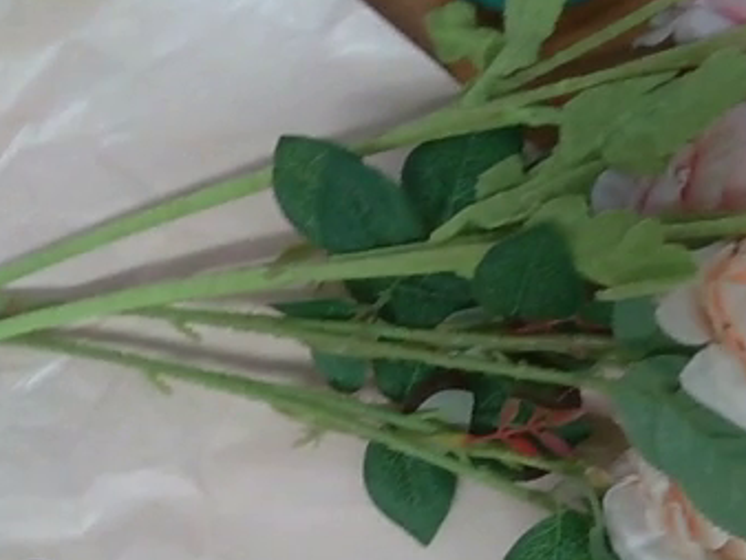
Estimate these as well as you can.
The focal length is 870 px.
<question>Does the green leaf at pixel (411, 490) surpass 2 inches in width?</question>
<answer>No.</answer>
